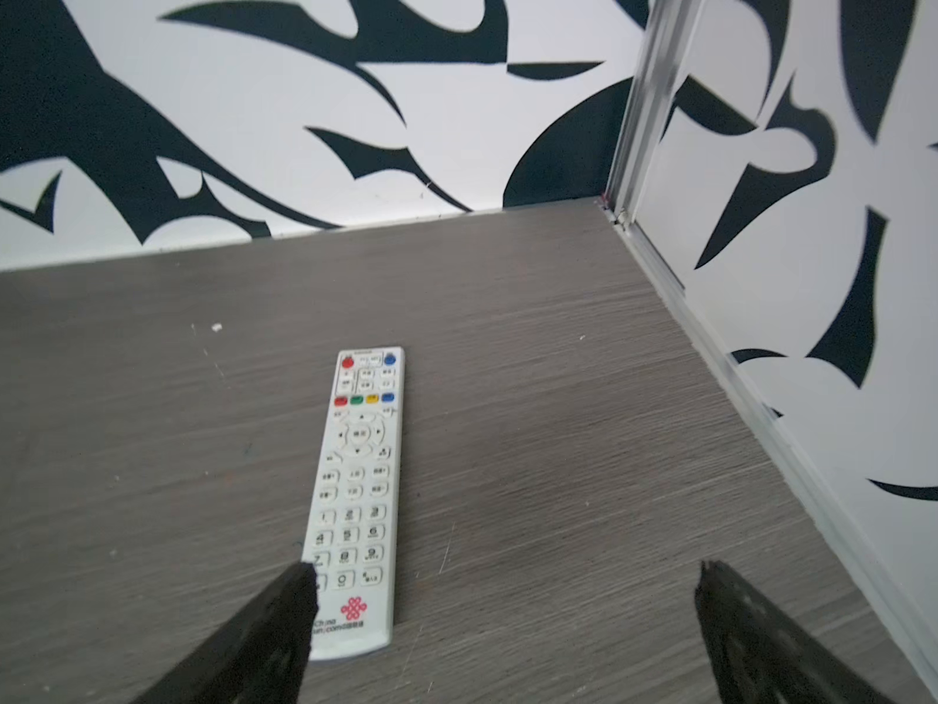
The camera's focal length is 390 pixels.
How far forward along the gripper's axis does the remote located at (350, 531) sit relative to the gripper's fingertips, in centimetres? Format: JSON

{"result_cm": 9.6}

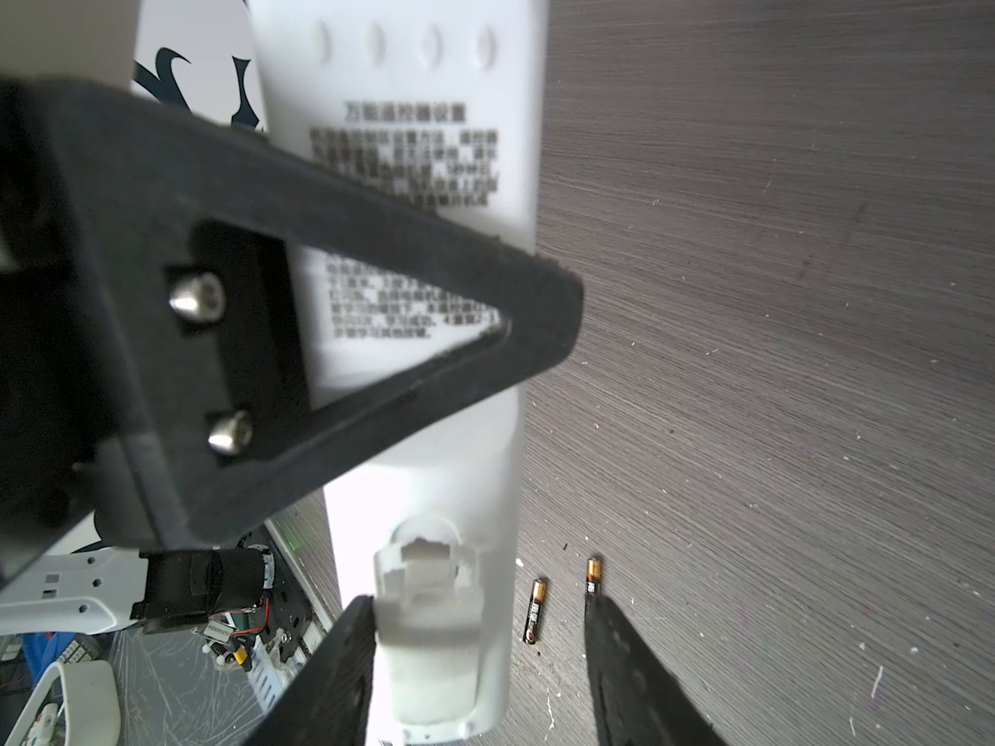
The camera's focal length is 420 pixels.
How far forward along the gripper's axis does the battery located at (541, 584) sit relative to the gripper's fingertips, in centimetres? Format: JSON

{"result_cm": 16.9}

